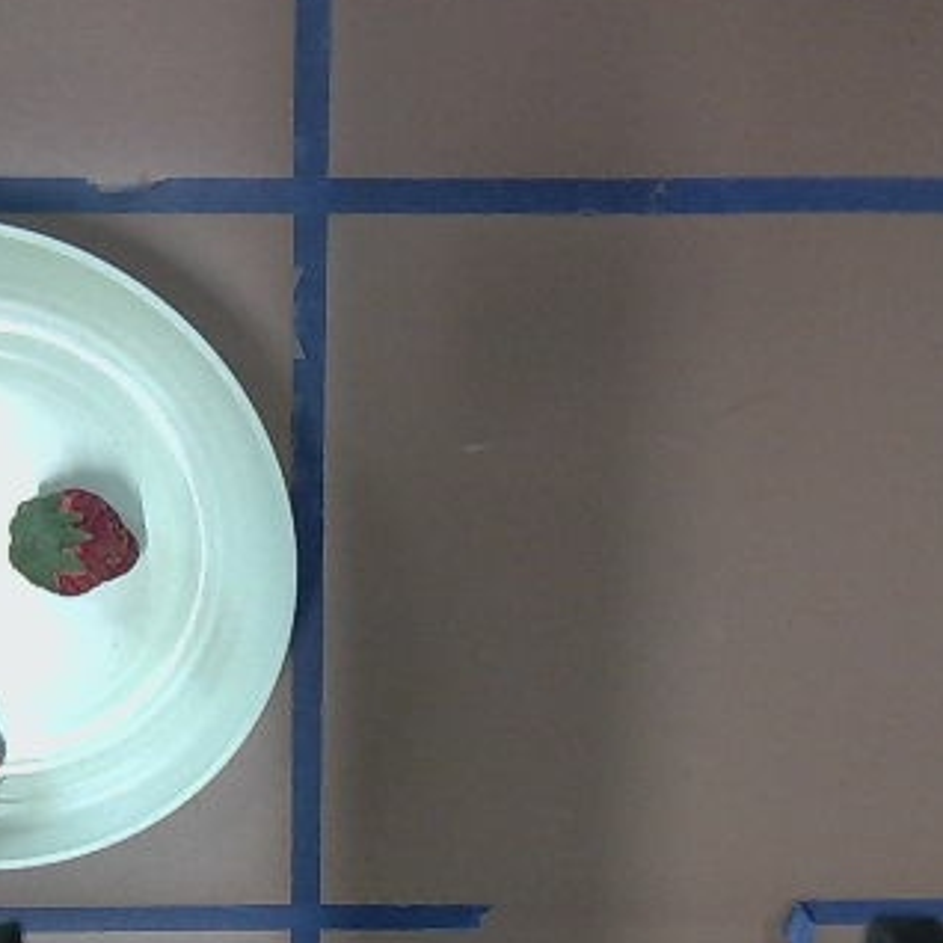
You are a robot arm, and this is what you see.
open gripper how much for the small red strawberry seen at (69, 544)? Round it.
Approximately 3 cm.
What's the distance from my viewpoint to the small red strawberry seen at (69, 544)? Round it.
Approximately 40 cm.
